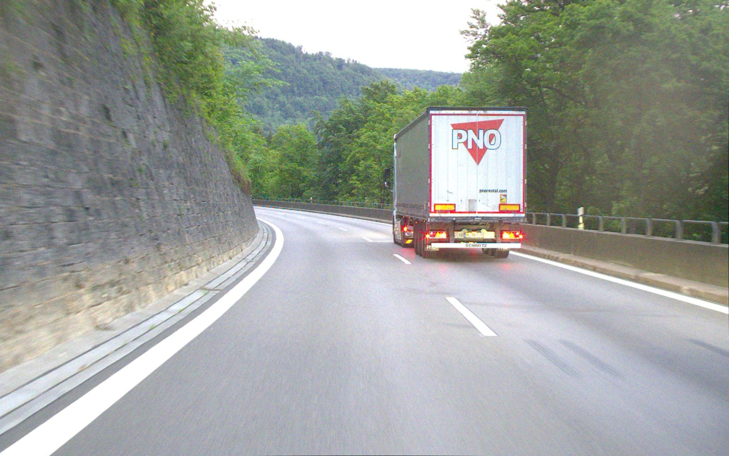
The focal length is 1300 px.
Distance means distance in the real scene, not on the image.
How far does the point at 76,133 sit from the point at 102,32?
4.13 meters

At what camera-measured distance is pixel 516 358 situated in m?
12.9

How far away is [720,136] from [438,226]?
1740 cm

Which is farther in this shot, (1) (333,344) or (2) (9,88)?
(1) (333,344)

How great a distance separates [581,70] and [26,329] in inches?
1964

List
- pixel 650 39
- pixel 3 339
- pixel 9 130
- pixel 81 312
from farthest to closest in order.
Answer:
pixel 650 39, pixel 81 312, pixel 9 130, pixel 3 339

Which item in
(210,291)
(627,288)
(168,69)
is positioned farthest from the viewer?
(168,69)

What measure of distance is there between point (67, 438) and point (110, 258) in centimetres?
780

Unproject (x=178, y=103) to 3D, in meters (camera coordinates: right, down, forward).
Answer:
(-3.89, -2.52, 27.53)

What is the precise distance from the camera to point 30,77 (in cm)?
1429

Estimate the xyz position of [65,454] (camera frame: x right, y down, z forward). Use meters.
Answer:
(-1.78, 1.38, 7.80)

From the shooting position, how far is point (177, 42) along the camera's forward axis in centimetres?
2776

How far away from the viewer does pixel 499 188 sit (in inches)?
1286

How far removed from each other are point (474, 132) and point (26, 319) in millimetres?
21914

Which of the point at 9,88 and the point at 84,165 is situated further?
the point at 84,165

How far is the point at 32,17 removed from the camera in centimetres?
1490

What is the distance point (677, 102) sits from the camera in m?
47.3

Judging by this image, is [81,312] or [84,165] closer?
[81,312]

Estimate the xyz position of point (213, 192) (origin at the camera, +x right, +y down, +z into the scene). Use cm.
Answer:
(-352, -74, 3081)

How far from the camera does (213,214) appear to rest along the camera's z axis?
97.0ft

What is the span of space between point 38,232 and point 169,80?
14.1 meters

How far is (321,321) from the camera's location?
16.9 meters

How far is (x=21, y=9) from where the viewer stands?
1408 cm
